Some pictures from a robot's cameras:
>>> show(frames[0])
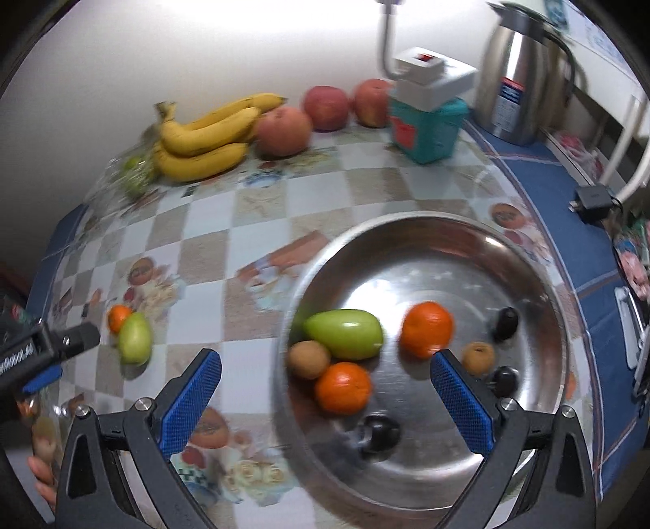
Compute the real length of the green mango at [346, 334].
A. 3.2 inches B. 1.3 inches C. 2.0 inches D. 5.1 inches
C.

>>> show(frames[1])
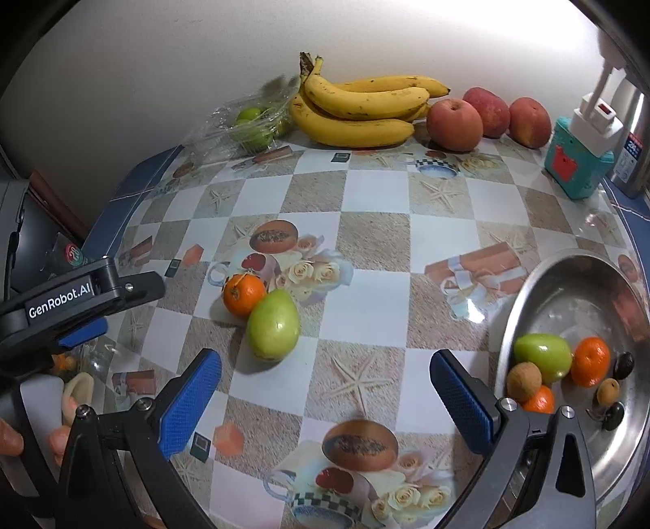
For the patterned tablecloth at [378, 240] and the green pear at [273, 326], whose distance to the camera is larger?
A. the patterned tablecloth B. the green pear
A.

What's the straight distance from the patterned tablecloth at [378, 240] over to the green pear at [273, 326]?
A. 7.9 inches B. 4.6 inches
B.

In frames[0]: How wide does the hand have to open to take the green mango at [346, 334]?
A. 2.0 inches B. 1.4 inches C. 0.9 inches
B.

